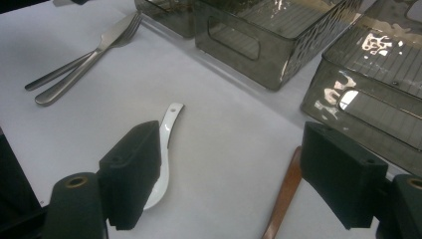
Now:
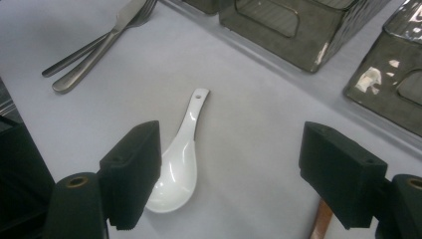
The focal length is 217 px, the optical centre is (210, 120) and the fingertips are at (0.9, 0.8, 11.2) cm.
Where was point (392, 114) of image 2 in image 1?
[339, 126]
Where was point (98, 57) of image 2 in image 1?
[81, 73]
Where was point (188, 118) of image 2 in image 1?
[163, 128]
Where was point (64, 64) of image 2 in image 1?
[47, 79]
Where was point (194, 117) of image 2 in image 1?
[168, 127]
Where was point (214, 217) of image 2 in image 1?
[183, 217]
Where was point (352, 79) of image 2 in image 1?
[306, 96]
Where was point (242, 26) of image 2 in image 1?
[215, 49]
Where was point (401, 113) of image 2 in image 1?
[346, 125]
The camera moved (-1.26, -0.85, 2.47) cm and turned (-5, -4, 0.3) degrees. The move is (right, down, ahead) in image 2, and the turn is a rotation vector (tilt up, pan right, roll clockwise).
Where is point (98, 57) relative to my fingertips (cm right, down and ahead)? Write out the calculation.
Match in image 1: (81, 73)
Lens distortion: small
With the camera's turn undone = (81, 73) rotated by (5, 4, -0.3) degrees = (98, 56)
Parallax in y = 56 − 57 = -1 px, too small to triangulate
Depth by eye ≈ 27.7 cm
Right of the camera ≈ -14.5 cm
Down from the camera ≈ -8.1 cm
Offset = (right, down, depth) − fingertips = (-14.5, -8.1, 27.7) − (0.9, 0.8, 11.2) = (-15.4, -8.9, 16.5) cm
Between the fingers? no
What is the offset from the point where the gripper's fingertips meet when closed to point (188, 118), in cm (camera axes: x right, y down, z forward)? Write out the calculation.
Match in image 1: (163, 128)
Lens distortion: small
With the camera's turn undone = (163, 128) rotated by (5, 4, -0.3) degrees = (179, 109)
Parallax in x = 179 − 188 = -9 px, too small to triangulate
Depth by eye ≈ 20.7 cm
Right of the camera = (x − centre x) × depth ÷ focal length = (188 − 210) × 20.7 ÷ 217 = -2.1 cm
Down from the camera = (y − centre y) × depth ÷ focal length = (118 − 120) × 20.7 ÷ 217 = -0.2 cm
Offset = (right, down, depth) − fingertips = (-2.1, -0.2, 20.7) − (0.9, 0.8, 11.2) = (-3.0, -1.0, 9.5) cm
Between the fingers? no
